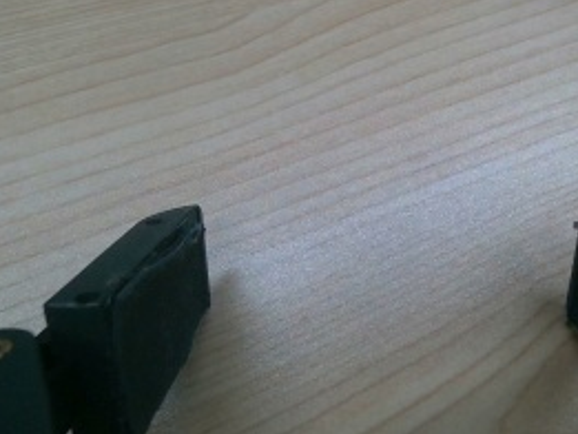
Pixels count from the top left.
Query: Give the depth of point 277,140 relative to the camera.
Result: 12.9 cm
Query: Point 490,12 — depth?
Result: 14.4 cm
Query: Compute the depth of point 317,204 in camera coordinates.
Result: 12.0 cm
Query: What's the distance from my viewpoint to point 388,63?
Result: 13.8 cm
Query: camera-to-point 32,12 minus camera-to-point 52,213?
Result: 3.3 cm
Query: the depth at point 67,324?
Result: 6.5 cm
